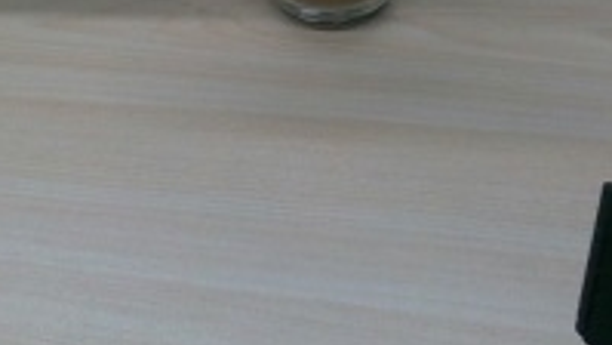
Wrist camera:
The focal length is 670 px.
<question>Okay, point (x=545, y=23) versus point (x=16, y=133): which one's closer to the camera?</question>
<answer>It's point (x=16, y=133).</answer>
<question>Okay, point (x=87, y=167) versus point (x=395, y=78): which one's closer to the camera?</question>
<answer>It's point (x=87, y=167).</answer>
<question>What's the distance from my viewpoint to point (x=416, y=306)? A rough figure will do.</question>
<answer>The camera is 7 inches from point (x=416, y=306).</answer>
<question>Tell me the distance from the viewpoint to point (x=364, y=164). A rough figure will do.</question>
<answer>Roughly 9 inches from the viewpoint.</answer>
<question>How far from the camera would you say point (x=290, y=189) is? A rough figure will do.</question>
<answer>About 9 inches from the camera.</answer>
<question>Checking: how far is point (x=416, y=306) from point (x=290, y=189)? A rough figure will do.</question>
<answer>They're about 2 inches apart.</answer>
